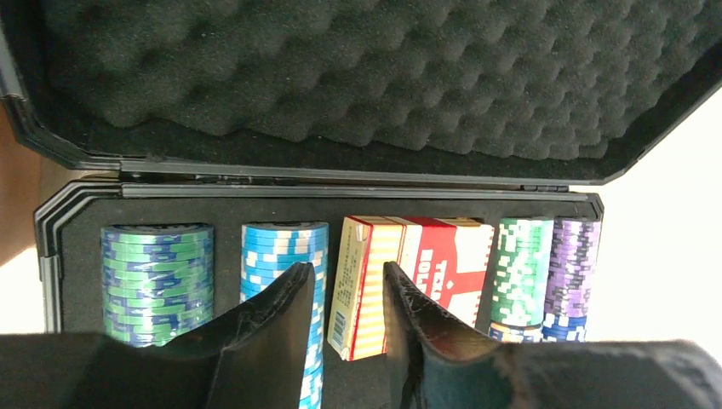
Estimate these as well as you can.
If I drew a straight line from point (x=446, y=22) to point (x=482, y=130), how long would it be? I need it in centimeters. A rough figure will do. Format: JSON
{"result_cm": 7}
Report the depth value at point (x=369, y=391). I need it in centimeters. A rough figure will do. Format: JSON
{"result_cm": 20}
Which of point (x=348, y=26) and point (x=482, y=130) is at the front, depth-wise? Format: JSON
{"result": "point (x=348, y=26)"}
